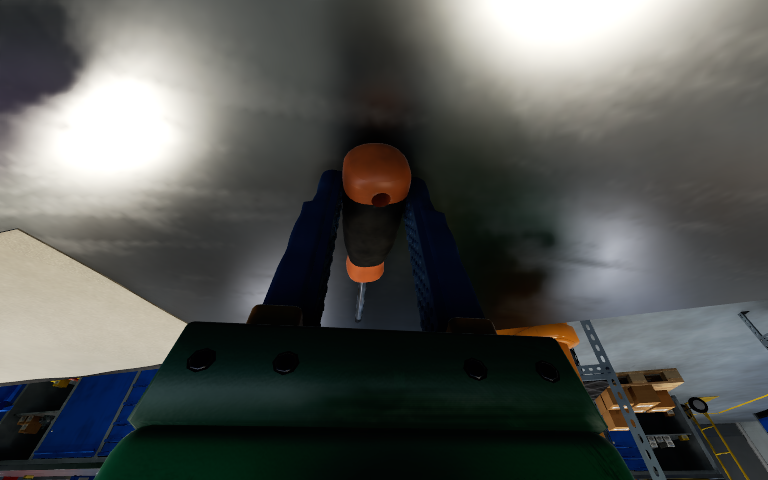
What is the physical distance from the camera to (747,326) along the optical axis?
2.426 m

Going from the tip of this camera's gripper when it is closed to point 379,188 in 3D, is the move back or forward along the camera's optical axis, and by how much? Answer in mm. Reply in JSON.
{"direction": "back", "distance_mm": 36}

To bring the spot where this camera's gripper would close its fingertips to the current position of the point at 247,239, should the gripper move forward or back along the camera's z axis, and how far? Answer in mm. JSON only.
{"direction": "forward", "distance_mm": 54}

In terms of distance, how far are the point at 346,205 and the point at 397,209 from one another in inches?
0.99

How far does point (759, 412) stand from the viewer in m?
4.955

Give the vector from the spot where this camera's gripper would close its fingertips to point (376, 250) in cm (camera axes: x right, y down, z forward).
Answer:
(0.2, 3.5, 0.3)

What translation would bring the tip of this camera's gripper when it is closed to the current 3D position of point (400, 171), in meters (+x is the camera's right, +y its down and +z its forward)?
(0.013, -0.001, -0.035)

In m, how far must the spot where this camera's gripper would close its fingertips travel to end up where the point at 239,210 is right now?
0.096

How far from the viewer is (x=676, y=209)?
19.6cm

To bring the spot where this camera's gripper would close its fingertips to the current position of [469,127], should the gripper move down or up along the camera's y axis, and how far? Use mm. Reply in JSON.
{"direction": "up", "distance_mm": 29}

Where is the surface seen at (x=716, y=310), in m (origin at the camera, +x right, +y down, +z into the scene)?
(2.493, 0.528, 2.215)

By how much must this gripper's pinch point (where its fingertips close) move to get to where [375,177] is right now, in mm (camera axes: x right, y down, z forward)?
(2, 2, -38)

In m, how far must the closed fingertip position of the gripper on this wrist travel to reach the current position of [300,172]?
0.045

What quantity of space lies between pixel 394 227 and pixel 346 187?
0.117ft

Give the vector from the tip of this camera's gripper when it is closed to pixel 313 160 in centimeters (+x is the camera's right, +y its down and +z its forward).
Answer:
(-3.4, -1.6, 0.2)

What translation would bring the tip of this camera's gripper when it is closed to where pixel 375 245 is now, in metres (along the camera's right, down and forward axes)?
(0.001, 0.032, -0.002)

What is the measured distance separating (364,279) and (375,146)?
0.095 metres

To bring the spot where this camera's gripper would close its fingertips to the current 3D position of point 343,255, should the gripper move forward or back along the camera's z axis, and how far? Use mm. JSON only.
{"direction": "forward", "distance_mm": 69}

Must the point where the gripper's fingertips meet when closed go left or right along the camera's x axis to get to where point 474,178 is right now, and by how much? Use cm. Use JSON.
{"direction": "right", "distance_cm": 6.0}

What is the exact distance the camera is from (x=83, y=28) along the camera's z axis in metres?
0.120
